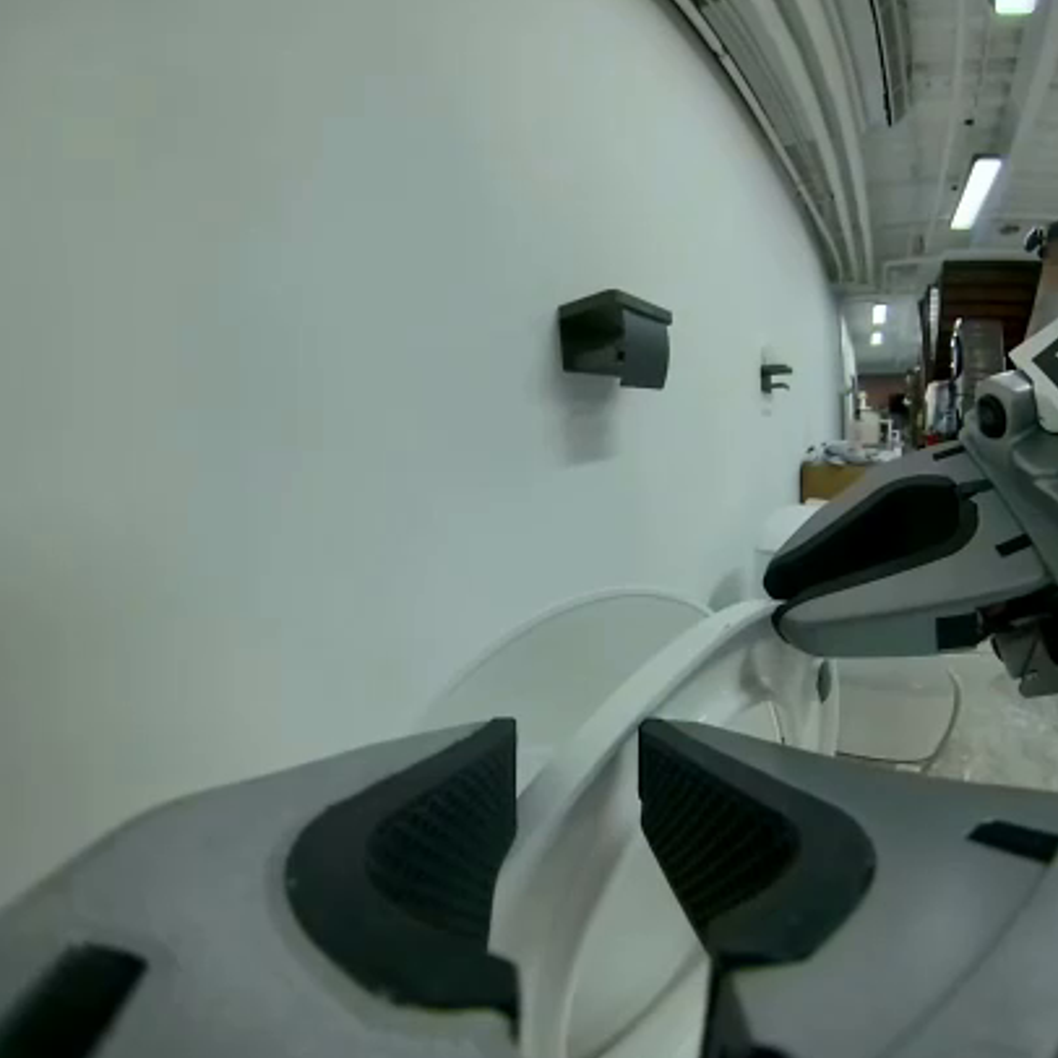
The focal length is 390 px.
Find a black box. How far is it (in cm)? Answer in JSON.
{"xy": [616, 337], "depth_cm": 51.2}
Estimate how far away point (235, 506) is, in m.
0.280
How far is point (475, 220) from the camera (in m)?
0.418
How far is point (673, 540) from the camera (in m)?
0.891
